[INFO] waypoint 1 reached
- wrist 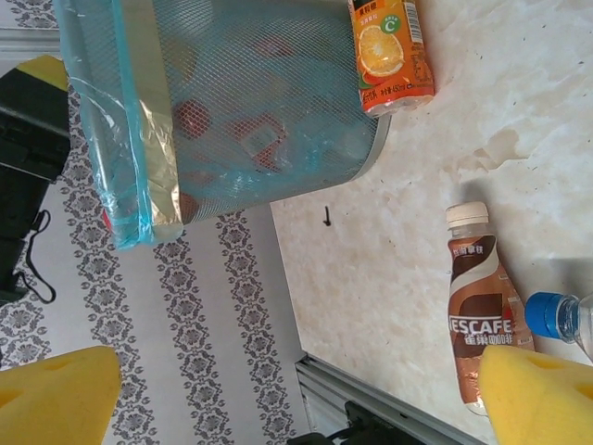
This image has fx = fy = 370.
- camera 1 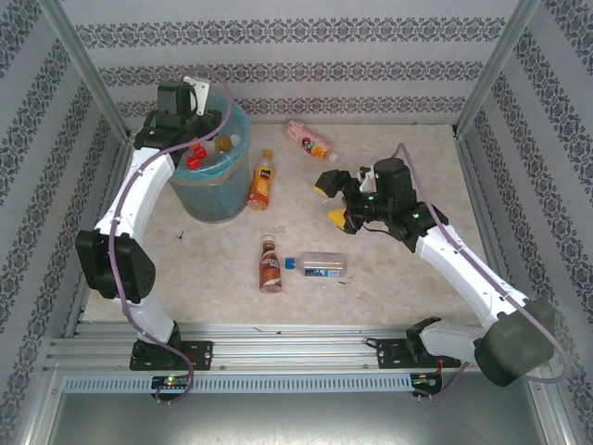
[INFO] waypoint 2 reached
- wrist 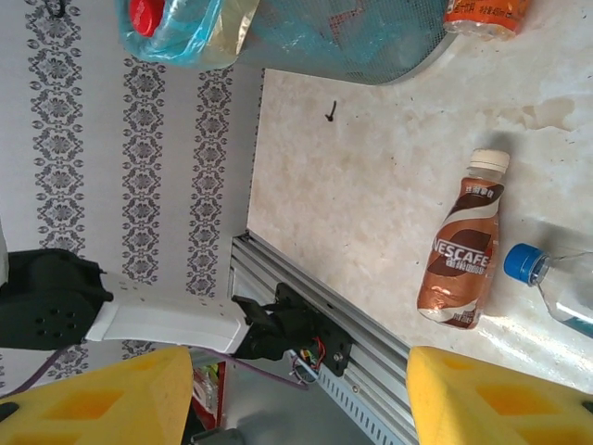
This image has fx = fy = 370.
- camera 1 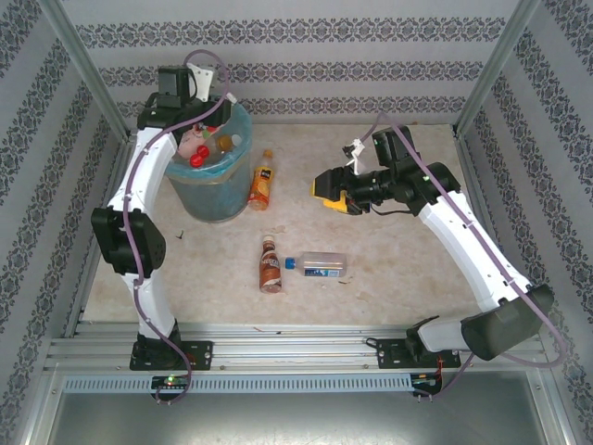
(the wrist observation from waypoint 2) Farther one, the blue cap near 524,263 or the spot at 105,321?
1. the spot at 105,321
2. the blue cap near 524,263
1.
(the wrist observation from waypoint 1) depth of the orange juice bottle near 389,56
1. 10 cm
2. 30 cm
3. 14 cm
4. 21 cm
2.
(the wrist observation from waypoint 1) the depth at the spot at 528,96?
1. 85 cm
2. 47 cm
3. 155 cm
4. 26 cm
4.
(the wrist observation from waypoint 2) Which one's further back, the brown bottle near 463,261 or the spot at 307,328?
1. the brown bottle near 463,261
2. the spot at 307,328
2.
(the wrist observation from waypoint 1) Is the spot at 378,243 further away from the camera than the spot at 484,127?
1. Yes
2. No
1.
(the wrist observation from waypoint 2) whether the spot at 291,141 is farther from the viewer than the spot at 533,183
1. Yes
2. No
1.
